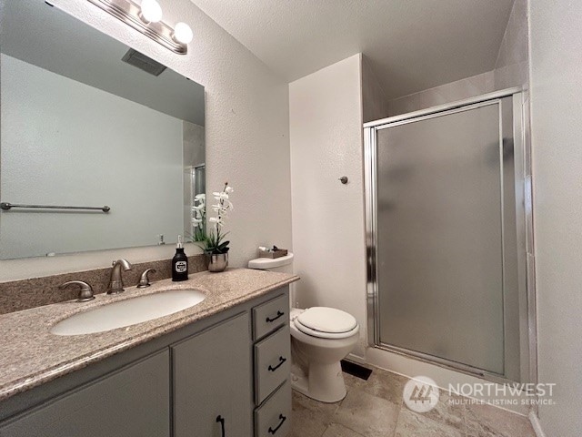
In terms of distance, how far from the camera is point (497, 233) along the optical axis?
1.38 meters

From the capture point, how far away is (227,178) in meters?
1.52

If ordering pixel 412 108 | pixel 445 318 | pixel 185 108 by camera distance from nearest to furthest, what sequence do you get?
pixel 185 108 < pixel 445 318 < pixel 412 108

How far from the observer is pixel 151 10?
1063mm

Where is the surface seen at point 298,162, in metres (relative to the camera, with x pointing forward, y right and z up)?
(2.10, 0.07, 0.52)

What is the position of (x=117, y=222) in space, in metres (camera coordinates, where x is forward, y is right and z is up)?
(1.01, -0.77, -0.02)

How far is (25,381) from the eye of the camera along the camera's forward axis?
40 cm

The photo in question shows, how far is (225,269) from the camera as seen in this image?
133cm

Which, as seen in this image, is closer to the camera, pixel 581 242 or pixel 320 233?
pixel 581 242

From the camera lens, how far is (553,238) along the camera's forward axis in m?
1.00

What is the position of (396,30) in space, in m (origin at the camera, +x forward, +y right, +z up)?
(1.58, 0.74, 1.31)

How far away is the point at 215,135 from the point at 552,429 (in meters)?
2.24

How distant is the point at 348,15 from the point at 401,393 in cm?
244

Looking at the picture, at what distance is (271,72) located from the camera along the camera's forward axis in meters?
1.96

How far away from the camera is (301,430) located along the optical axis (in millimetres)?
1204

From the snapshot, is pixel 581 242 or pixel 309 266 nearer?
pixel 581 242

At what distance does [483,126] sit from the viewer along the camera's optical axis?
1.42 metres

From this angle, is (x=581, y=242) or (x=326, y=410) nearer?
(x=581, y=242)

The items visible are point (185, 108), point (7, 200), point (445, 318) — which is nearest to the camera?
point (7, 200)

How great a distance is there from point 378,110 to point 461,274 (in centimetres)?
167

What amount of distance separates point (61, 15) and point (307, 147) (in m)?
1.57

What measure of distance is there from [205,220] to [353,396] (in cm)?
143

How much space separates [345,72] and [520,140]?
1.27m
